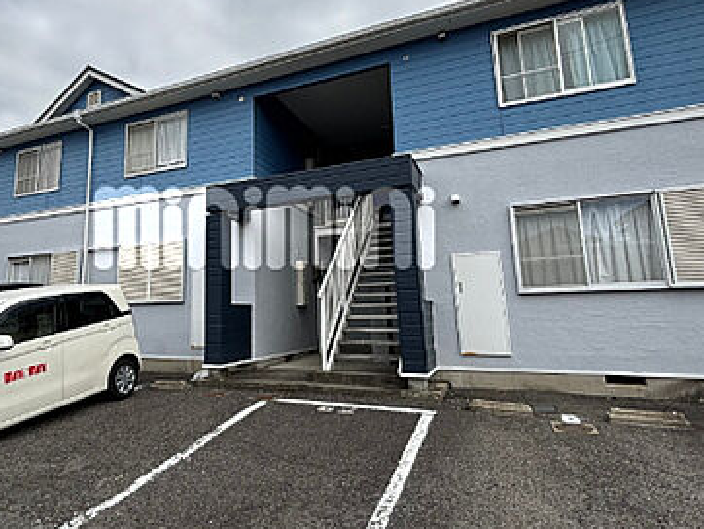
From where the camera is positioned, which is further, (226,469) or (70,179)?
(70,179)

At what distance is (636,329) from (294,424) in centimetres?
459

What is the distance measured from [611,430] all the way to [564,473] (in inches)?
56.2

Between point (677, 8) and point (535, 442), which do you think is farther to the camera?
point (677, 8)

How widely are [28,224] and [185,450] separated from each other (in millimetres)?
9055

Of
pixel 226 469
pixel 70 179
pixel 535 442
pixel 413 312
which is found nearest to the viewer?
pixel 226 469

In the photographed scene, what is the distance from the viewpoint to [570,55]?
24.2 feet

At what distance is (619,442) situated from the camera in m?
5.14

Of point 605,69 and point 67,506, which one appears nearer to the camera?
point 67,506

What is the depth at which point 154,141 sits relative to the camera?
31.3 feet

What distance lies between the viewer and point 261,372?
25.0 ft

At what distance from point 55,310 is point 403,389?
4.67m

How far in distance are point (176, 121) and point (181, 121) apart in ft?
0.55

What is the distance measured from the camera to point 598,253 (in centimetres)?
711

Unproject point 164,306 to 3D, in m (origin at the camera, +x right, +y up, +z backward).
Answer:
(-3.78, -0.83, -8.87)

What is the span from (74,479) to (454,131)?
6.83 m

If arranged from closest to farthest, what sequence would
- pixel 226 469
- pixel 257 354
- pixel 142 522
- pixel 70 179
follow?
pixel 142 522 → pixel 226 469 → pixel 257 354 → pixel 70 179

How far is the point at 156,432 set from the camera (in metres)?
5.01

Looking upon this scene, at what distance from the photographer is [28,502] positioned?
3.46 meters

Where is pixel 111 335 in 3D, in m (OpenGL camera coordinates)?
(-3.38, -0.99, -6.11)

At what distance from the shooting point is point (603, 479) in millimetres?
4287

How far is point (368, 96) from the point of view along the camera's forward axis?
981 centimetres

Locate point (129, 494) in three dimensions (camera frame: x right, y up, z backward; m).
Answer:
(-1.81, -1.85, -3.64)
